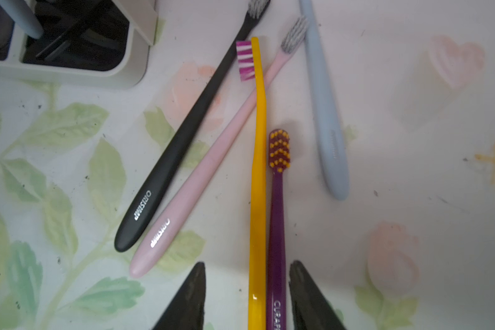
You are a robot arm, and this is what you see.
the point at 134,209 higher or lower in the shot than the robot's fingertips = Higher
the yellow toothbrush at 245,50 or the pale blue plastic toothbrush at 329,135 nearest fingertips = The pale blue plastic toothbrush
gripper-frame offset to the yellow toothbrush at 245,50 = Left by 0.1 inches, up by 3.2 inches, forward by 3.3 inches
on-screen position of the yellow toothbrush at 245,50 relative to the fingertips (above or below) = Above
